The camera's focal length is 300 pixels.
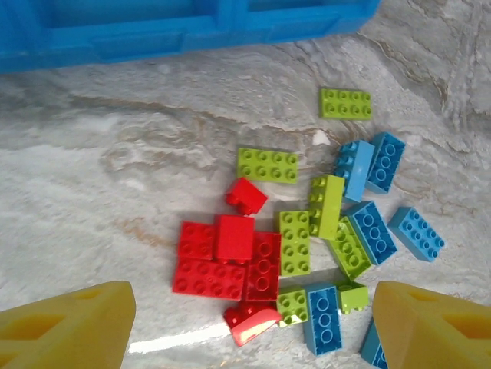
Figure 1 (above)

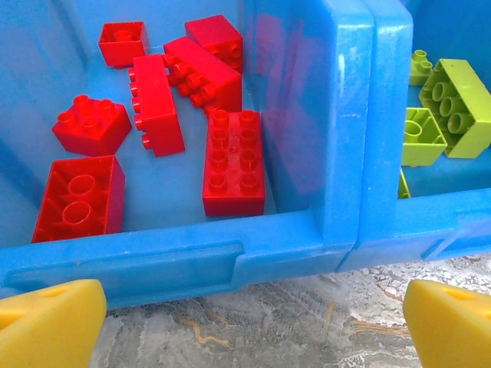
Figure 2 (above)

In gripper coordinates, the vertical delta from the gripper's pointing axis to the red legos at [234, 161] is 1.2 centimeters up.
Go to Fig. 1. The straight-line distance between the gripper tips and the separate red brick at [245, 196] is 18.5 centimeters.
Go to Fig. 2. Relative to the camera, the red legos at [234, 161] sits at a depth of 16.6 centimeters.
